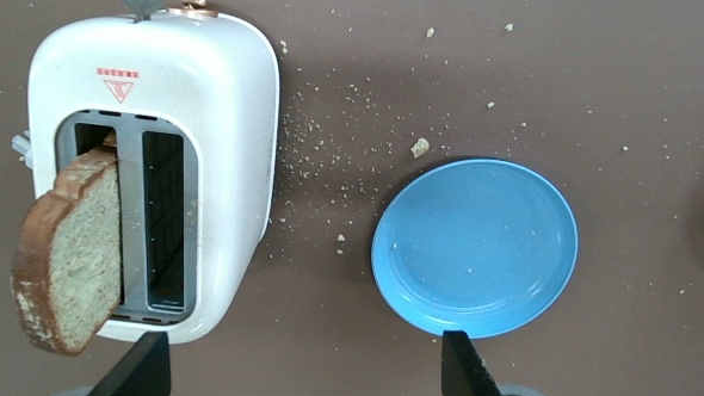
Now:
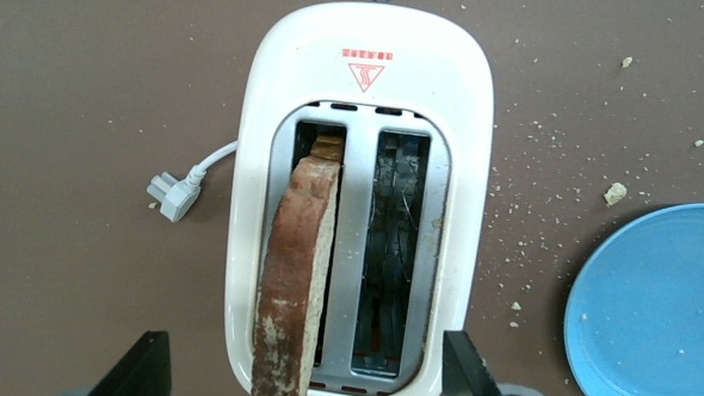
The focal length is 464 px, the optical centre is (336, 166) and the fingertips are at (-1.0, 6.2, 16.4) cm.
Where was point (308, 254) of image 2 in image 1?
[43, 250]
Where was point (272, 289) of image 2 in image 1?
[19, 274]
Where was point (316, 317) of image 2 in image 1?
[106, 274]
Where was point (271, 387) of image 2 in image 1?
[35, 335]
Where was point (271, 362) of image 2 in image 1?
[29, 320]
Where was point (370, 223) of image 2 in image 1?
[150, 200]
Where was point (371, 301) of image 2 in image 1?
[171, 251]
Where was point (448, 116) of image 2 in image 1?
[189, 123]
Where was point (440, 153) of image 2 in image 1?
[190, 150]
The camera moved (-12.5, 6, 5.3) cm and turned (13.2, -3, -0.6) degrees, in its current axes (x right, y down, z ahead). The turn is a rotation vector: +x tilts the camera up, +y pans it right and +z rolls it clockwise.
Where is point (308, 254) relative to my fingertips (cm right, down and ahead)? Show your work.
Match in image 1: (43, 250)
Lens distortion: small
Corrected for the turn = (43, 250) rotated by (-13.2, 3, 0.6) degrees = (56, 359)
Disparity in x = 56 - 308 = -252 px
Pixels from centre = 56 - 336 = -280 px
Depth = (focal length * move right - pixels from centre * move ahead) / disparity = (464 * (-12.5) - (-280) * 5.3) / (-252) = (-5800 - (-1484)) / (-252) = -4316 / (-252) = 17.1 cm
Right of the camera = (x - centre x) * depth / focal length = (308 - 336) * 17.1 / 464 = -1.0 cm
Down from the camera = (y - centre y) * depth / focal length = (254 - 166) * 17.1 / 464 = 3.2 cm
From the fingertips = (right, down, depth) - fingertips = (-1.0, 3.2, 17.1) - (-1.0, 6.2, 16.4) = (0.0, -3.0, 0.7) cm
Between the fingers? no
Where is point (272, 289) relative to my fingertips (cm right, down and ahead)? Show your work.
Match in image 1: (19, 274)
Lens distortion: small
Corrected for the turn = (19, 274) rotated by (-13.2, 3, 0.6) degrees = (27, 386)
Disparity in x = 27 - 272 = -245 px
Pixels from centre = 27 - 336 = -309 px
Depth = (focal length * move right - pixels from centre * move ahead) / disparity = (464 * (-12.5) - (-309) * 5.3) / (-245) = (-5800 - (-1637.7)) / (-245) = -4162.3 / (-245) = 17.0 cm
Right of the camera = (x - centre x) * depth / focal length = (272 - 336) * 17.0 / 464 = -2.3 cm
Down from the camera = (y - centre y) * depth / focal length = (289 - 166) * 17.0 / 464 = 4.5 cm
From the fingertips = (right, down, depth) - fingertips = (-2.3, 4.5, 17.0) - (-1.0, 6.2, 16.4) = (-1.3, -1.7, 0.6) cm
Between the fingers? maybe
